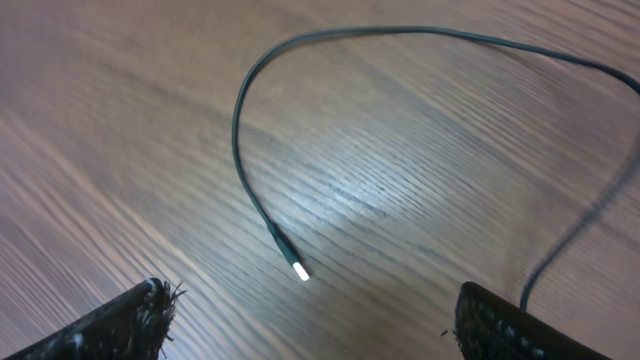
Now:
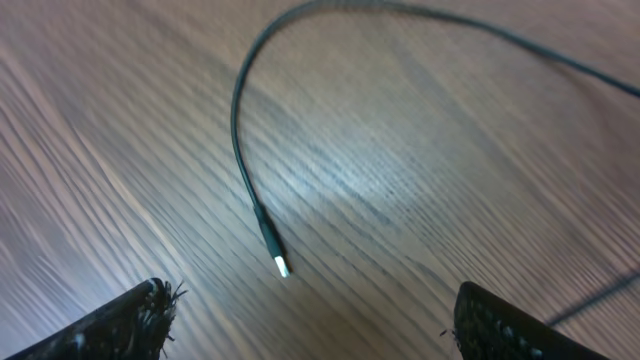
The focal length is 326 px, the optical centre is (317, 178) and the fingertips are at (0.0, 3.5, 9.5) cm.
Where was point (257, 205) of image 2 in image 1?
[269, 223]
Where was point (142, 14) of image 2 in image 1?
[144, 85]
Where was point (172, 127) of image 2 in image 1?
[186, 174]
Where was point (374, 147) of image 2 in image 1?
[359, 153]
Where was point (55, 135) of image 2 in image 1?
[91, 201]
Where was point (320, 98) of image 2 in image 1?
[305, 122]
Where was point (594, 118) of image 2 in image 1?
[543, 86]
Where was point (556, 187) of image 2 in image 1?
[525, 153]
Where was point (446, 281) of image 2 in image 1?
[447, 256]
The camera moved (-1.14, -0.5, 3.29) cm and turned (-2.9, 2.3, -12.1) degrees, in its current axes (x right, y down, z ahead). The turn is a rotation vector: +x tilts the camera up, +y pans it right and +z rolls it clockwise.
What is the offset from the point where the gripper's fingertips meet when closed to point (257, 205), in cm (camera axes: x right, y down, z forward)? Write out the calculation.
Same point in image 1: (269, 223)
Lens distortion: small, but the point shifts too little to triangulate reliably
Depth ~ 22.0 cm
Right of the camera = (x - centre x) * depth / focal length = (257 - 317) * 22.0 / 326 = -4.0 cm
Down from the camera = (y - centre y) * depth / focal length = (205 - 178) * 22.0 / 326 = 1.8 cm
From the fingertips = (right, down, depth) - fingertips = (-4.0, 1.8, 22.0) - (0.0, 3.5, 9.5) = (-4.0, -1.7, 12.5) cm
Would the fingertips close on that exact spot? no
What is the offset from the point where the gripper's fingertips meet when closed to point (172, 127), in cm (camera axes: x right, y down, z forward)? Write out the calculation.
Same point in image 1: (186, 174)
Lens distortion: small
With the camera's turn undone = (186, 174) rotated by (2.9, -2.3, 12.1) degrees = (176, 128)
Disparity in x = 176 - 172 = 4 px, too small to triangulate
Depth ~ 23.0 cm
Right of the camera = (x - centre x) * depth / focal length = (172 - 317) * 23.0 / 326 = -10.2 cm
Down from the camera = (y - centre y) * depth / focal length = (127 - 178) * 23.0 / 326 = -3.6 cm
From the fingertips = (right, down, depth) - fingertips = (-10.2, -3.6, 23.0) - (0.0, 3.5, 9.5) = (-10.2, -7.1, 13.5) cm
Would the fingertips close on that exact spot? no
